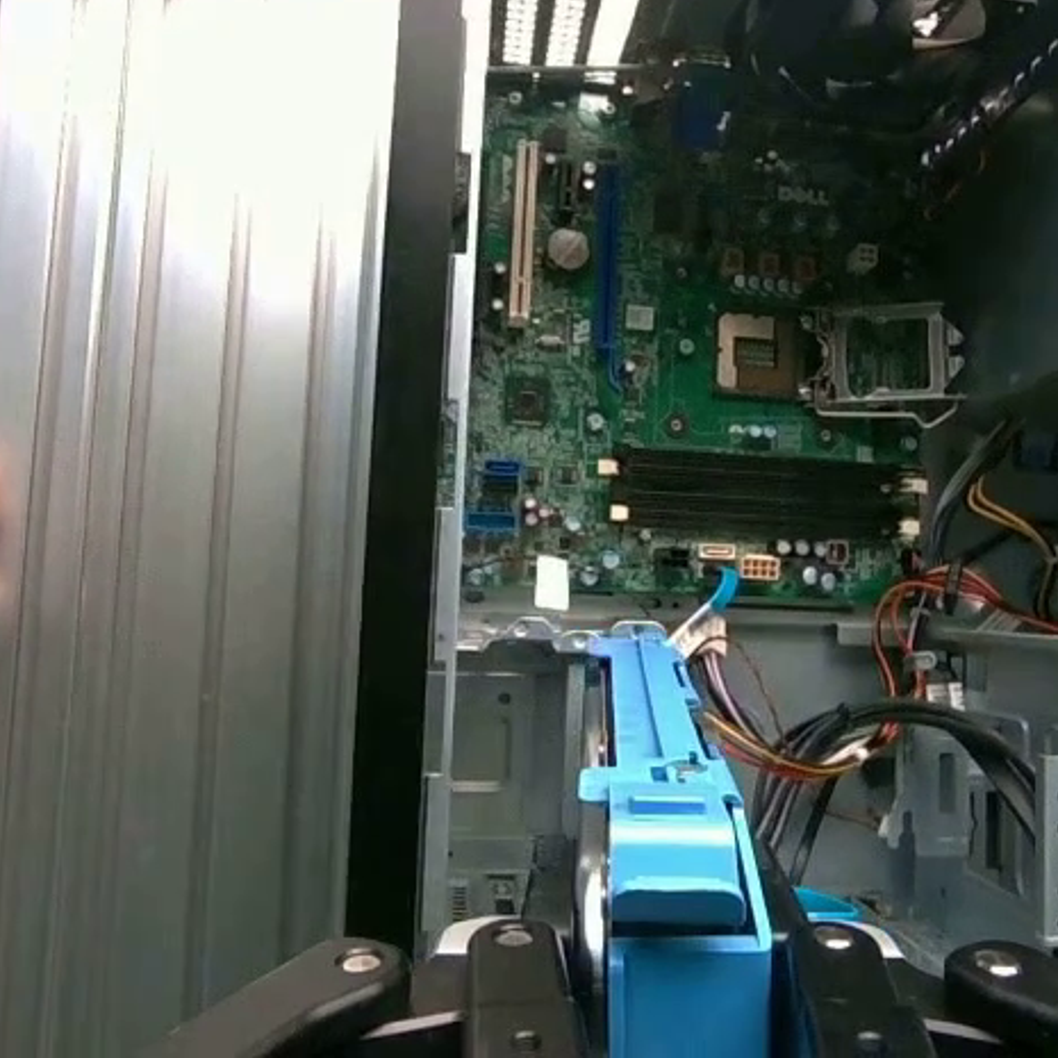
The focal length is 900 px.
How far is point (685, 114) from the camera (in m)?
0.438
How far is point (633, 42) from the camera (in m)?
0.404
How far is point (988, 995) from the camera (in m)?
0.101
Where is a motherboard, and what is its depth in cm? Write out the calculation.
Pixel: (706, 387)
Edge pixels: (701, 589), (725, 150)
Size in pixels = sqrt((725 - 701)^2 + (589 - 150)^2) = 440 px
Real size ≈ 21.7 cm
Distance = focal length * real size / size in pixels = 900 * 21.7 / 440 = 44.4 cm
